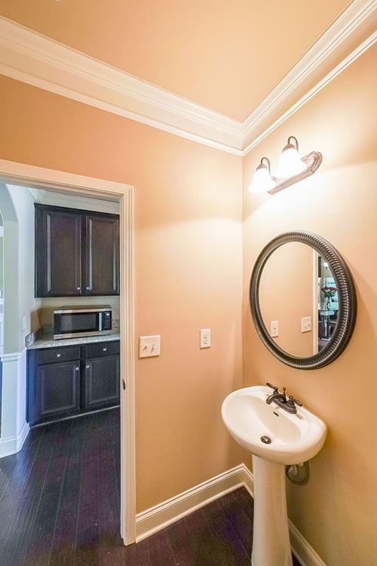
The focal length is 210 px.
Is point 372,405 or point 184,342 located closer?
point 372,405

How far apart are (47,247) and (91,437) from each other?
2170 mm

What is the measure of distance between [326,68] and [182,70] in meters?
0.75

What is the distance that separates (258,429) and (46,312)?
9.52ft

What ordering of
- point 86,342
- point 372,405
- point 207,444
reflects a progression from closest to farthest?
point 372,405
point 207,444
point 86,342

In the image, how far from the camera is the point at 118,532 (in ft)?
4.31

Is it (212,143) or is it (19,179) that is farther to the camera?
(212,143)

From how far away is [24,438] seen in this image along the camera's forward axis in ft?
6.86

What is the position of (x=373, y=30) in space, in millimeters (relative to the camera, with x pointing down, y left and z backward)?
(-1061, -779, -900)

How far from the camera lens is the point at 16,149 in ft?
3.43

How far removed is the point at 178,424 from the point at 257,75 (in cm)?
221

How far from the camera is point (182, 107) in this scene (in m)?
1.38

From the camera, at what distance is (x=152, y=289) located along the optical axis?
1.34 metres

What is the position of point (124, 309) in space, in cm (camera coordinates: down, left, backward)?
(16, 39, -128)

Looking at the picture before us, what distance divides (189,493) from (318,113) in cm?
247

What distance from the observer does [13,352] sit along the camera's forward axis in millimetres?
1996

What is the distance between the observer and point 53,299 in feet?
9.48

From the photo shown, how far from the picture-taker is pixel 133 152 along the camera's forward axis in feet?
4.28

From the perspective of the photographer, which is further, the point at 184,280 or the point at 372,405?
the point at 184,280

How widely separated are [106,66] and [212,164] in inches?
31.5

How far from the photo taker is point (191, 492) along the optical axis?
145 cm

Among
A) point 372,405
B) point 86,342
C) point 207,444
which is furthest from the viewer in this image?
point 86,342

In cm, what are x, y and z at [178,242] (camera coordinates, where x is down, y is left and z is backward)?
(-27, 7, -142)
